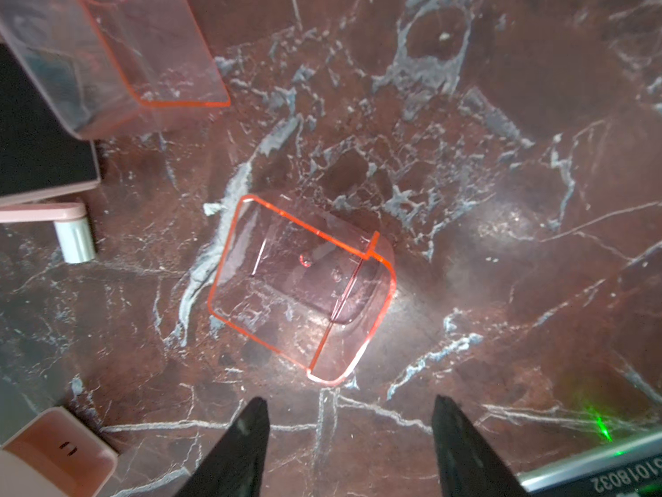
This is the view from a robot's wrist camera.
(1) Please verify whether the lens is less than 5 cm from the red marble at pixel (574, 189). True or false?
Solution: false
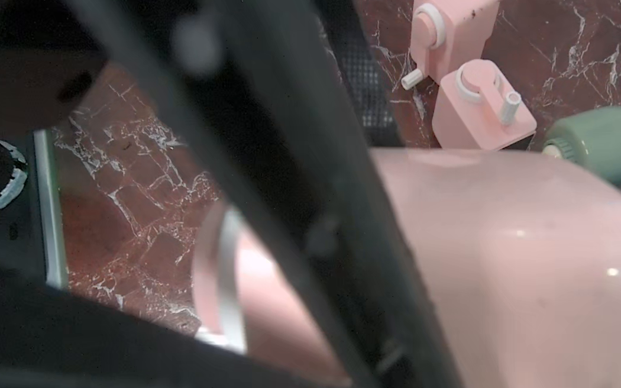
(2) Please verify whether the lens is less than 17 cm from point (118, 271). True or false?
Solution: false
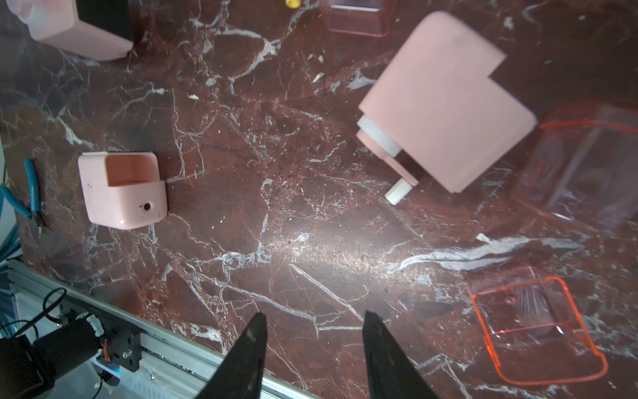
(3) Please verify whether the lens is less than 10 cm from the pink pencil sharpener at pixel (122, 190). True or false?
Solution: false
